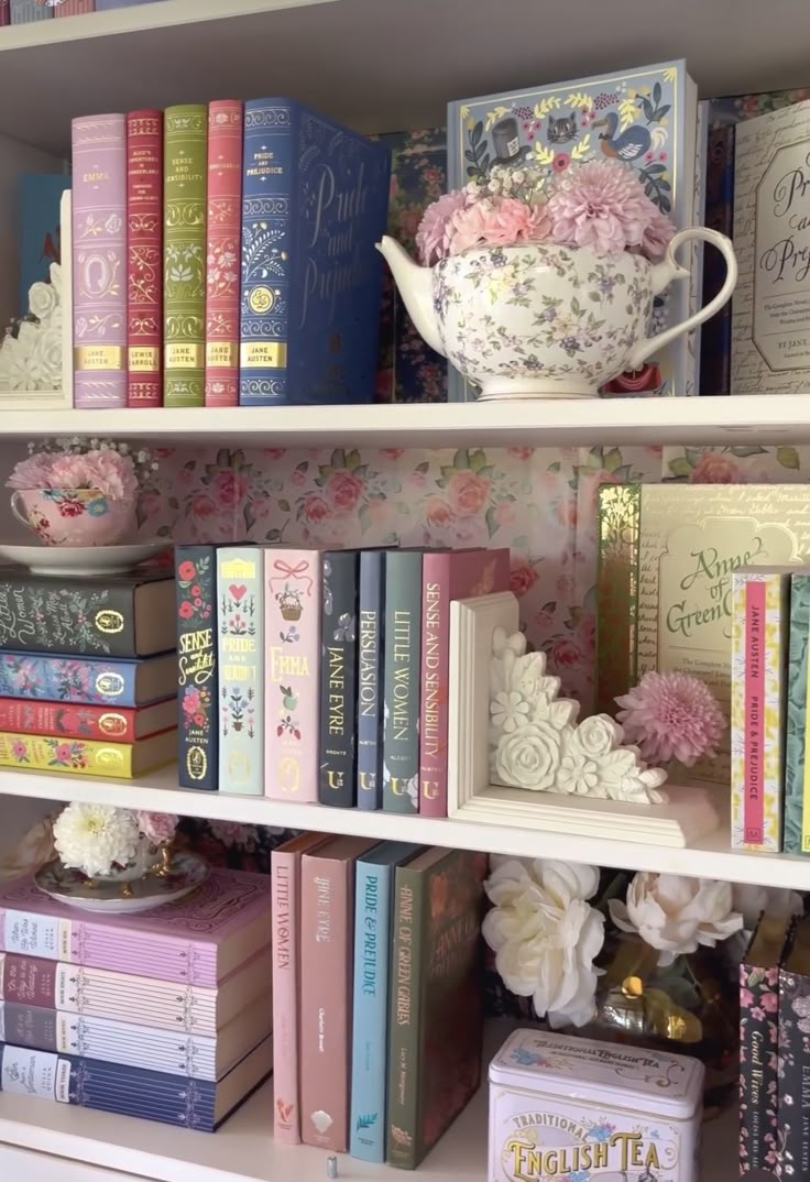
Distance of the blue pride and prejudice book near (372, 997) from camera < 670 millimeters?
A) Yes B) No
B

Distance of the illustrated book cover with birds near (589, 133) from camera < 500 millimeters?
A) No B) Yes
A

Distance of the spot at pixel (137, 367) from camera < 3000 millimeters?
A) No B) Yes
B

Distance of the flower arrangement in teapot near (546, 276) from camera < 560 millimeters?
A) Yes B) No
B

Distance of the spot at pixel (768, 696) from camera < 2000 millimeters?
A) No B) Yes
B

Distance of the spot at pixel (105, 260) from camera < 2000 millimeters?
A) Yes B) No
A

